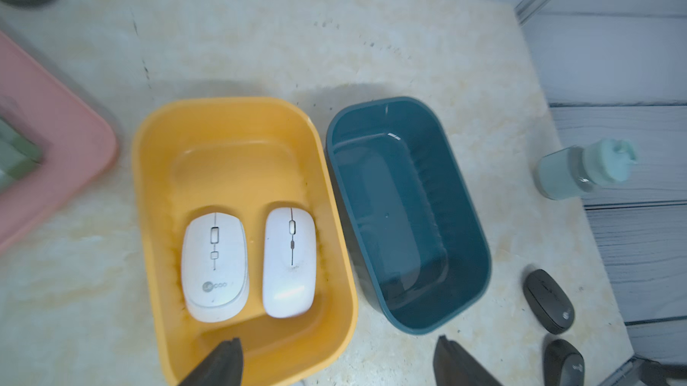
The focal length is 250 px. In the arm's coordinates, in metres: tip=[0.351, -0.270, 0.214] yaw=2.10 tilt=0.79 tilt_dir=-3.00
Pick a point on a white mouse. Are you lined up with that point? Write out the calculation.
White mouse: pixel (214, 271)
Where the gripper would land if lowered vertically: (268, 299)
Error right in the picture ≈ -0.050 m
Error up in the picture ≈ 0.025 m
Picture right, in the arm's axes = (cos(yaw), sin(yaw)) = (cos(2.10), sin(2.10)) = (-0.505, 0.863)
Picture up, in the arm's axes = (-sin(yaw), cos(yaw)) = (-0.863, -0.505)
Move = error right * picture right + error up * picture up = -0.050 * (-0.505, 0.863) + 0.025 * (-0.863, -0.505) = (0.004, -0.056) m
Goal = tip + move = (0.351, -0.270) + (0.004, -0.056) = (0.355, -0.326) m
Length of the move = sqrt(0.004^2 + (-0.056)^2) = 0.056 m
Lined up (within 0.02 m)? 0.056 >= 0.02, so no
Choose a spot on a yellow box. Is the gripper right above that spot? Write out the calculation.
Yellow box: pixel (229, 156)
Where the gripper would land if lowered vertically: (268, 299)
Error right in the picture ≈ -0.047 m
Error up in the picture ≈ 0.141 m
Picture right, in the arm's axes = (cos(yaw), sin(yaw)) = (cos(2.10), sin(2.10)) = (-0.505, 0.863)
Picture up, in the arm's axes = (-sin(yaw), cos(yaw)) = (-0.863, -0.505)
Move = error right * picture right + error up * picture up = -0.047 * (-0.505, 0.863) + 0.141 * (-0.863, -0.505) = (-0.098, -0.112) m
Goal = tip + move = (0.351, -0.270) + (-0.098, -0.112) = (0.253, -0.382) m
Length of the move = sqrt((-0.098)^2 + (-0.112)^2) = 0.149 m
Lined up (within 0.02 m)? 0.149 >= 0.02, so no
